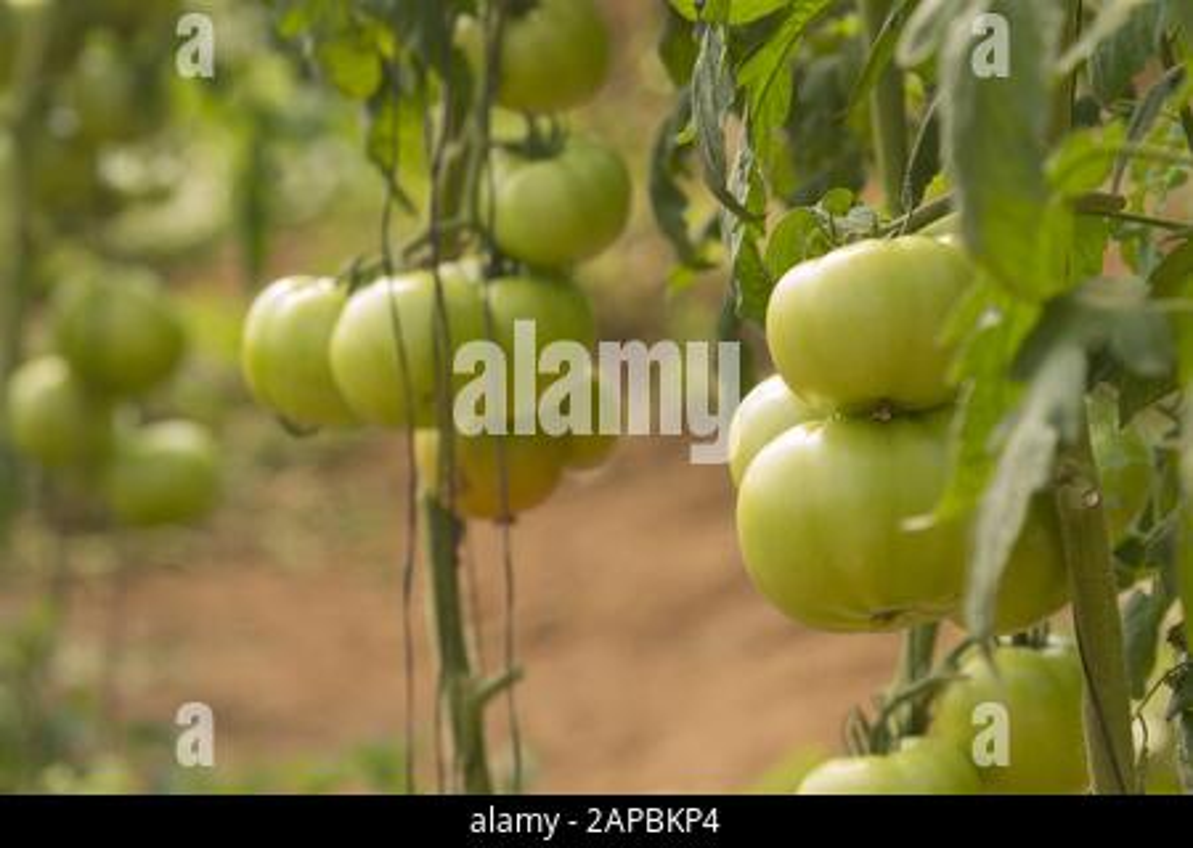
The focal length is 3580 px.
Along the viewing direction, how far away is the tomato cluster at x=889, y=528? 1.24 m
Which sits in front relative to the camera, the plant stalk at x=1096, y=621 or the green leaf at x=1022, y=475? the green leaf
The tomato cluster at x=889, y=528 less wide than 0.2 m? yes
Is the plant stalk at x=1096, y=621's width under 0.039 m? yes
